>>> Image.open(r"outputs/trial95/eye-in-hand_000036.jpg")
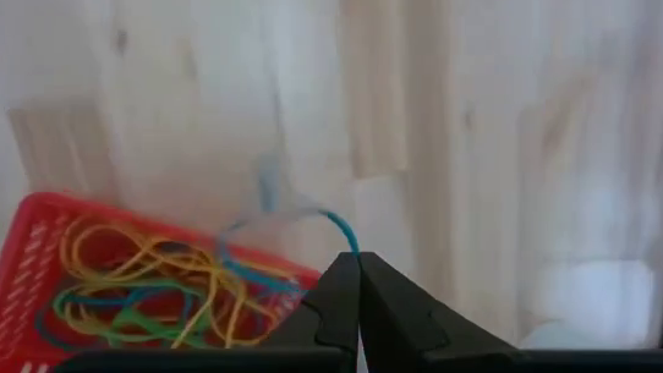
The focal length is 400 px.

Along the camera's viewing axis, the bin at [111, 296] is 0.202 metres out.
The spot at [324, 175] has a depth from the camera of 0.259 metres.
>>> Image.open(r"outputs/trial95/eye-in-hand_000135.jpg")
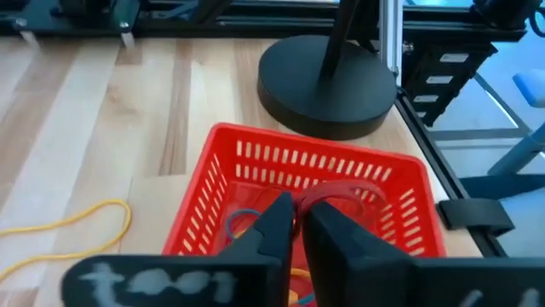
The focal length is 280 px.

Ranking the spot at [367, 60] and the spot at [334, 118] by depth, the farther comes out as the spot at [367, 60].
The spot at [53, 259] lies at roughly 0.187 metres from the camera.
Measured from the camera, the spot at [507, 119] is 1.649 metres away.
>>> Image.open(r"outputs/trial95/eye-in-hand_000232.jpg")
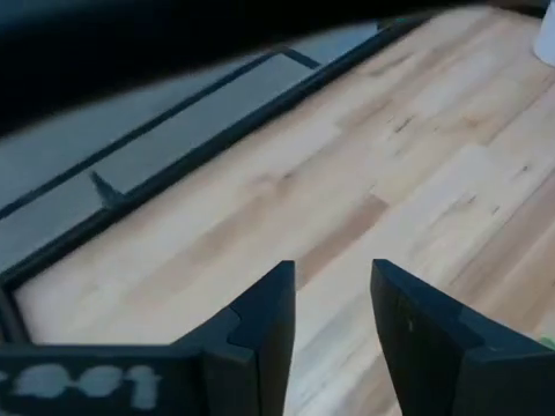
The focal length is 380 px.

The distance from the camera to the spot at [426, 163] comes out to 0.449 metres.
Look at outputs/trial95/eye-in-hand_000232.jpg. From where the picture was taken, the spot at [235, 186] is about 0.475 metres away.
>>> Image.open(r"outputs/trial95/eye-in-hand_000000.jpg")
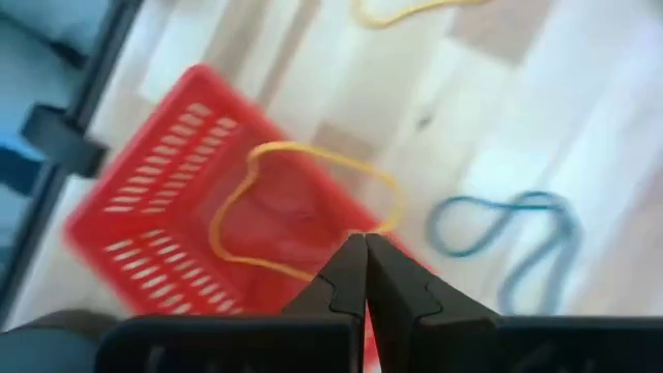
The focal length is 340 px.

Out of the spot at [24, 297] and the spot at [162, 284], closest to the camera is the spot at [162, 284].
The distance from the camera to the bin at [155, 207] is 0.206 metres.
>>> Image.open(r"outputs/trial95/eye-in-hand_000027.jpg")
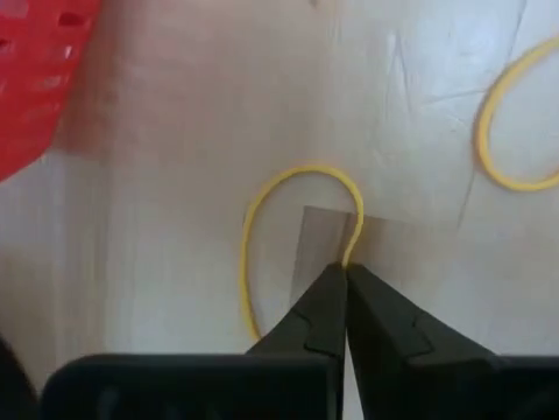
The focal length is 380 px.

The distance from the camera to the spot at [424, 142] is 0.102 metres.
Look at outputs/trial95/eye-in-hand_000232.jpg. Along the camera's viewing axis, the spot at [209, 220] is 0.449 metres out.
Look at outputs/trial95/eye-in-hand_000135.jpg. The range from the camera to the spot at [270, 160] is 0.211 metres.
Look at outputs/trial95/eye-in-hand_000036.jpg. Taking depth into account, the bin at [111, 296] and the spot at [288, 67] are 0.160 metres apart.
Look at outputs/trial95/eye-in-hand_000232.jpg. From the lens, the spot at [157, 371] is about 0.036 metres away.
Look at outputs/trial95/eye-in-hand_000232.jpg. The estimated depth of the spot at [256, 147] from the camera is 0.514 metres.
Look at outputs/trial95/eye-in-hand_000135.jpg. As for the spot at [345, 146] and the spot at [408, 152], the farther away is the spot at [408, 152].
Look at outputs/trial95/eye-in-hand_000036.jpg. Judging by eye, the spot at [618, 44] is 0.358 metres from the camera.
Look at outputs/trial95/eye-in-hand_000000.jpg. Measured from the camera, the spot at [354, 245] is 0.095 metres away.
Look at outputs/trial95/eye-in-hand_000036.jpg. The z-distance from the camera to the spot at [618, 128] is 0.381 metres.
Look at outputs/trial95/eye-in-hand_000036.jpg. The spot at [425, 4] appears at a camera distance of 0.269 metres.
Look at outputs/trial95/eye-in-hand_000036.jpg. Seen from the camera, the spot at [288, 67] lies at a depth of 0.237 metres.
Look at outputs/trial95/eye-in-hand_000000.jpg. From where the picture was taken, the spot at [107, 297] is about 0.229 metres away.
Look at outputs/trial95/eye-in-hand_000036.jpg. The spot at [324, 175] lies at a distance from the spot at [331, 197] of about 0.016 metres.
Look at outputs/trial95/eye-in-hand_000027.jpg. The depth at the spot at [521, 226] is 0.106 metres.
